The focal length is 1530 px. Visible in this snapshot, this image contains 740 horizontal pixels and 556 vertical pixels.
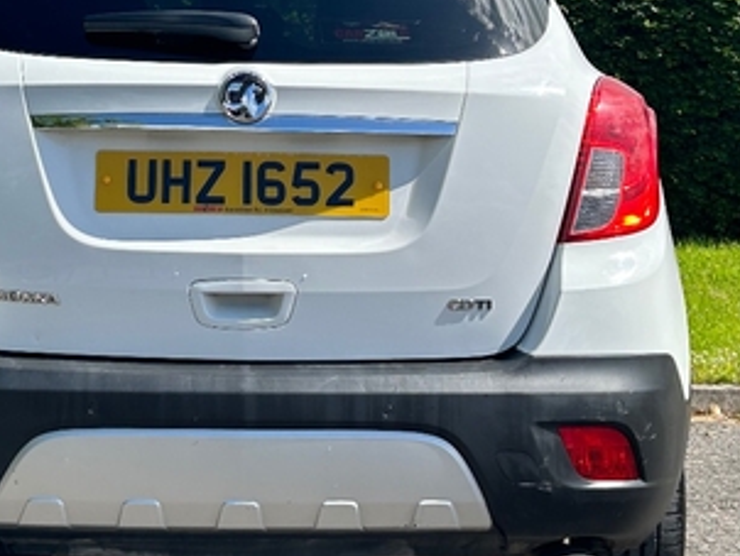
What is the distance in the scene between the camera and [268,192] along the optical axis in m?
3.09

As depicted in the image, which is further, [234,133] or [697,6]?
[697,6]

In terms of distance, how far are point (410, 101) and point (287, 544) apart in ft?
3.05

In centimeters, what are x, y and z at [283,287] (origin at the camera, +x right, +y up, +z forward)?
(-17, -2, 306)

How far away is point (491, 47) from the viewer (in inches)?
130

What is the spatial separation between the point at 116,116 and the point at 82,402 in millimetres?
577

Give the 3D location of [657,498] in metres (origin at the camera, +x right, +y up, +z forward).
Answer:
(0.59, -0.45, 3.26)

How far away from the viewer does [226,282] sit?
9.97ft

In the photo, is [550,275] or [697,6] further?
[697,6]

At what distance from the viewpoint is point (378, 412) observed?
9.90 feet

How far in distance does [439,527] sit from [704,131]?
926 cm

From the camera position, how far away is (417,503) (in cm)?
306

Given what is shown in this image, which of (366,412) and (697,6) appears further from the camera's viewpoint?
(697,6)

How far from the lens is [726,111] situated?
11928 mm

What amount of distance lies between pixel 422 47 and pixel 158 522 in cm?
113

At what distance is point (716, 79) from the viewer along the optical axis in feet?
38.7

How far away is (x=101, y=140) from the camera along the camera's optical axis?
3056mm

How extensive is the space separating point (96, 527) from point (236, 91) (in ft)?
3.00

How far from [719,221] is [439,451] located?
9434mm

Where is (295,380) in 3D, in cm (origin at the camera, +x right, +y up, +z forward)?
(-15, -20, 301)

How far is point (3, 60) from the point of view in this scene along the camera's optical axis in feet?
10.3
